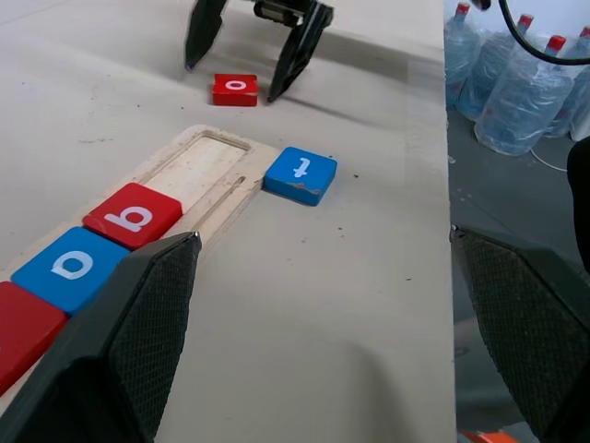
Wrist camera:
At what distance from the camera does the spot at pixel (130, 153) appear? approx. 203 mm
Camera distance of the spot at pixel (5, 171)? approx. 183 mm
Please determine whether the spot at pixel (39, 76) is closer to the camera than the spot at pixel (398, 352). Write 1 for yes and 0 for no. 0
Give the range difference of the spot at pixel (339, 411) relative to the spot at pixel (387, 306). approx. -31 mm
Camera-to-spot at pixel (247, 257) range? approx. 161 mm
